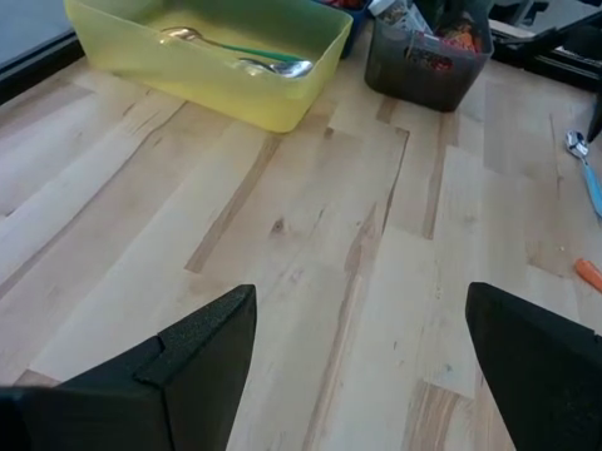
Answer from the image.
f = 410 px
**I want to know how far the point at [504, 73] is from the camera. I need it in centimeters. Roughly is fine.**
About 60 cm

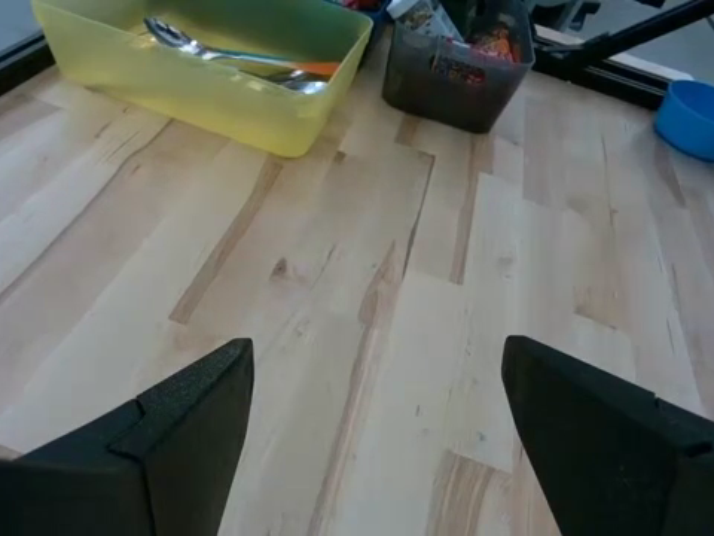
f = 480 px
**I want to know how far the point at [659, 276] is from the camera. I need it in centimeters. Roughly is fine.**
About 42 cm

